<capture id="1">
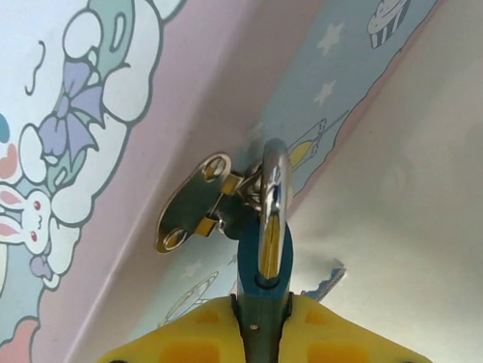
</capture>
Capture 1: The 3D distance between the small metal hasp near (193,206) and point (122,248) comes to 1.6 cm.
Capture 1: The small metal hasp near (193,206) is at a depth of 7.9 cm.
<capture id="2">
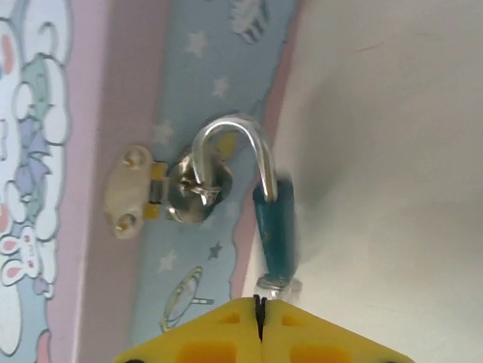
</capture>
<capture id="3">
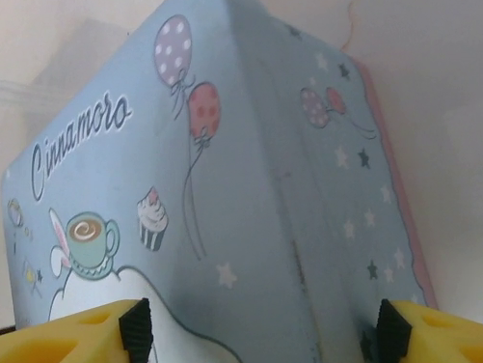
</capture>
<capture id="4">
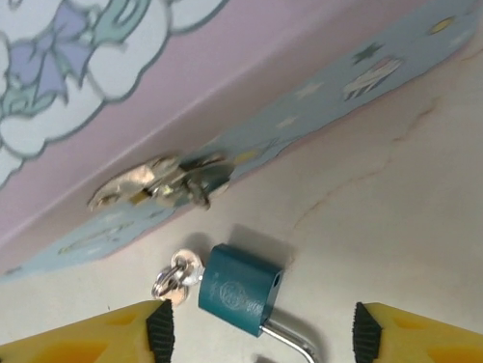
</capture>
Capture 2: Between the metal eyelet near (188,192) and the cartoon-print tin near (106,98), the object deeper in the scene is the metal eyelet.
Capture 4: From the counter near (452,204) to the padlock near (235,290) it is 7.3 cm.
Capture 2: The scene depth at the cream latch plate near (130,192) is 9.4 cm.
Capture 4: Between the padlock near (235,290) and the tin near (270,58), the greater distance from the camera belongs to the padlock.
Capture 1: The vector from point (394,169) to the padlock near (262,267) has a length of 6.0 cm.
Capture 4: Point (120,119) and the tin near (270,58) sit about 2.7 cm from each other.
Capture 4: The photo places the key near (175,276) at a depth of 14.8 cm.
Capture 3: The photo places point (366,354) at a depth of 8.6 cm.
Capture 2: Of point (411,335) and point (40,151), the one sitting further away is point (411,335).
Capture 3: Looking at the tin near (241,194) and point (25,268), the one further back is point (25,268).
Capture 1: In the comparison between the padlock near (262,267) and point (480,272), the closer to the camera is the padlock near (262,267).
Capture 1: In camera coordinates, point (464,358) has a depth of 10.4 cm.
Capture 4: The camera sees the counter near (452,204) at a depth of 10.9 cm.
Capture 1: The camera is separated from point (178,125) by 6.3 cm.
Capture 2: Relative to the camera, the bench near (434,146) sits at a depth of 10.8 cm.
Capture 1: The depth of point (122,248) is 7.3 cm.
